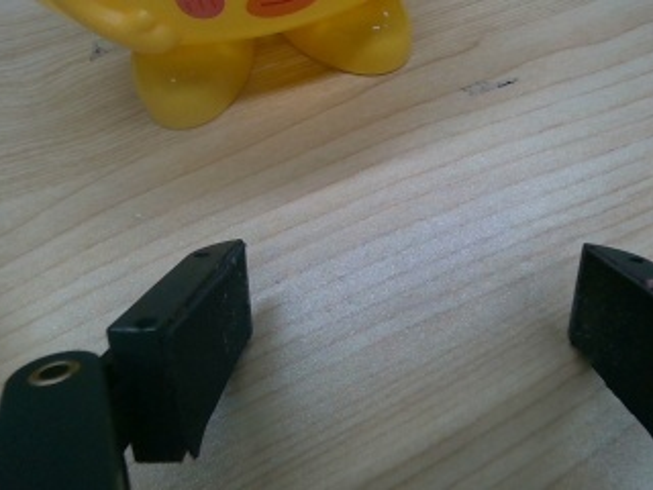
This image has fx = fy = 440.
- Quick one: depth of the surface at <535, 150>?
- 124 mm
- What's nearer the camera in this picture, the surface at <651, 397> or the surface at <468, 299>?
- the surface at <651, 397>
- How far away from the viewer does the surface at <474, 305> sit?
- 103 mm
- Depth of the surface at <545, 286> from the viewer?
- 104 mm
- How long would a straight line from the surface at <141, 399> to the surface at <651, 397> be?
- 78 mm
